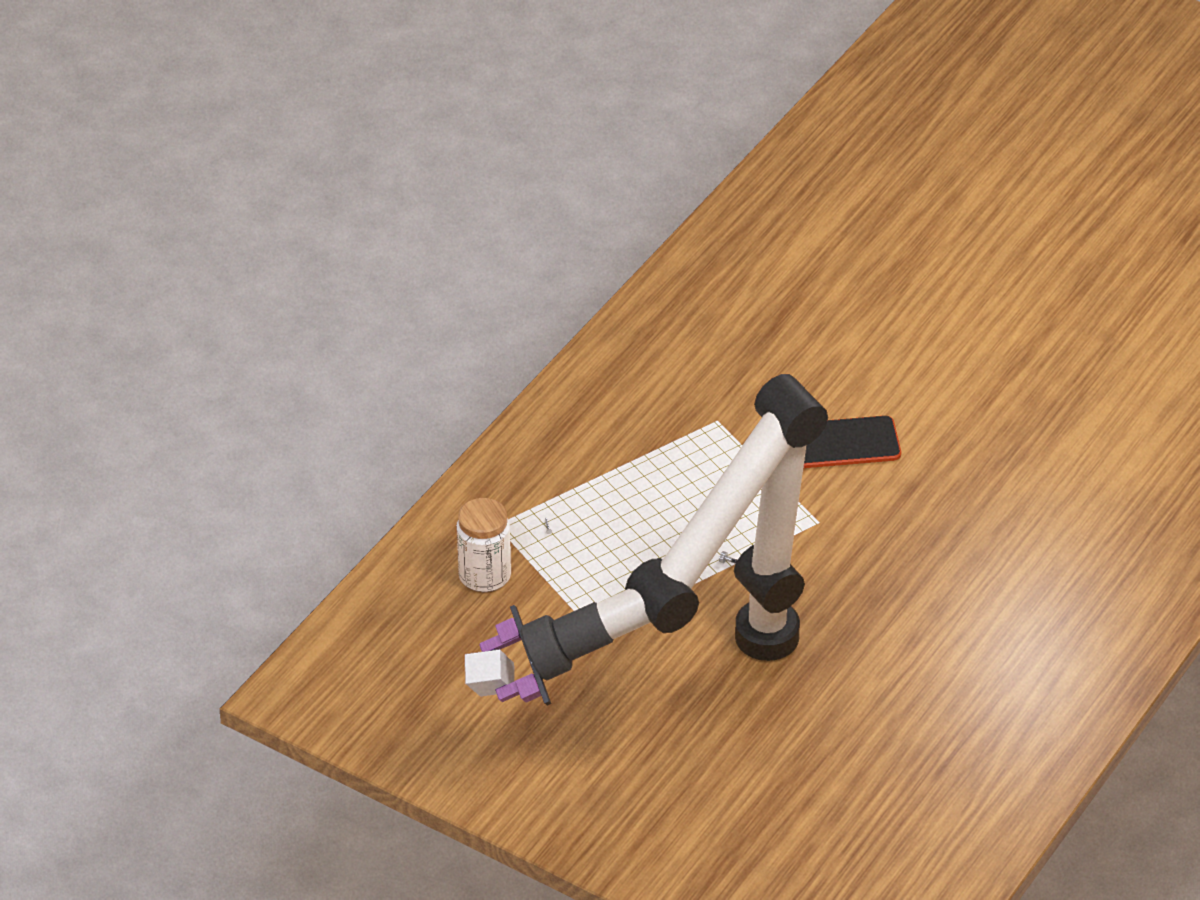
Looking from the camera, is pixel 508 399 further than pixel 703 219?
Yes

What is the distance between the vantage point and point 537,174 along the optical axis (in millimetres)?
6361

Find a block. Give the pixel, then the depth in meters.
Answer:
(488,671), 4.519 meters

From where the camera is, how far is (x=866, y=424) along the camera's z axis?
505.5 cm

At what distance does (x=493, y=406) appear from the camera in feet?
19.628

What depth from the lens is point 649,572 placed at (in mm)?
4502

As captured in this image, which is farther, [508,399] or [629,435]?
[508,399]

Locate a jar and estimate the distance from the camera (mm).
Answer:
(483, 545), 4800 mm

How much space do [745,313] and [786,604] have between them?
607 millimetres

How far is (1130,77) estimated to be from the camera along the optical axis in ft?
18.233

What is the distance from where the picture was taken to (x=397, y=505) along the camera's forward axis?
583.5cm

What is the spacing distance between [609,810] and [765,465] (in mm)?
439

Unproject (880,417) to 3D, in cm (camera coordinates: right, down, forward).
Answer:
(35.1, -4.1, 506.4)

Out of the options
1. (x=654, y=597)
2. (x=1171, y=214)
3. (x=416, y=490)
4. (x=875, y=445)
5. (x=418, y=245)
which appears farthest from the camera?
(x=418, y=245)

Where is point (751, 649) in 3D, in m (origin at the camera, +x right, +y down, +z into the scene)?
(0.179, 0.235, 4.768)

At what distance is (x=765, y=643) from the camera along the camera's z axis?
4.755m

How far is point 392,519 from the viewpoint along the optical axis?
19.078ft

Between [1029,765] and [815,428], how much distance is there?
1.559ft

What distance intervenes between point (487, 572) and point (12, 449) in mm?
1318
